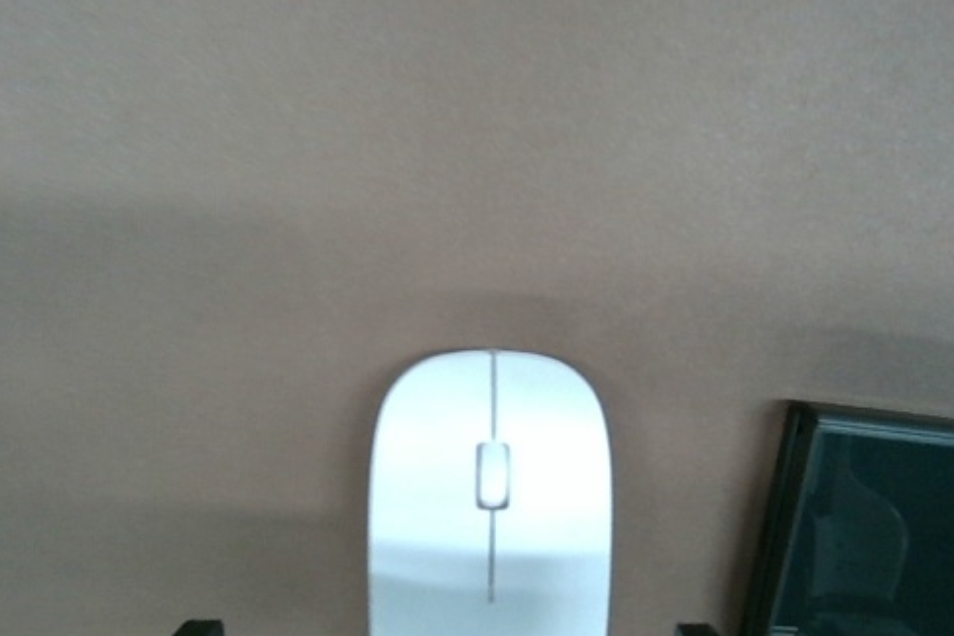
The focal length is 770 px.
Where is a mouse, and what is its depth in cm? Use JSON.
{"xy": [488, 459], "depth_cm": 17.2}
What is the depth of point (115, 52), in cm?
16.9
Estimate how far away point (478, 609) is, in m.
0.178
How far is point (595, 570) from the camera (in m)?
0.176
